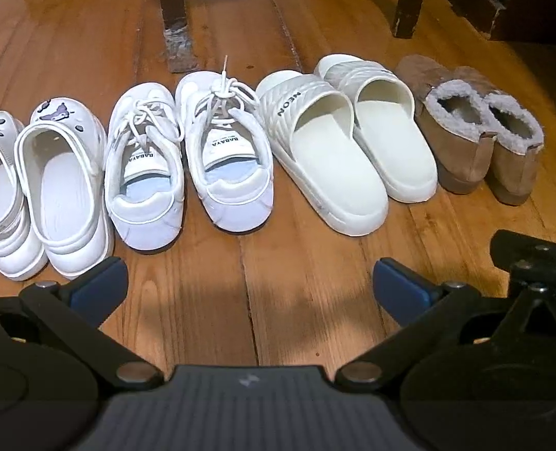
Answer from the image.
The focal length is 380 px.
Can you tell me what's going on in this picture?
A row of footwear is lined up on a wooden floor, with a black gripper with blue pads on its fingers in front of it.
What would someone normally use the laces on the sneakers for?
They are used to tighten and fasten the shoes on the feet.
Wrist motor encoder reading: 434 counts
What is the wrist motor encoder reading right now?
The wrist motor encoder reads 434 counts.
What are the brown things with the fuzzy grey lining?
They are a pair of brown slippers or shoes with a fluffy lining.
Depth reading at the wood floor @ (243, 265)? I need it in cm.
40.8 cm
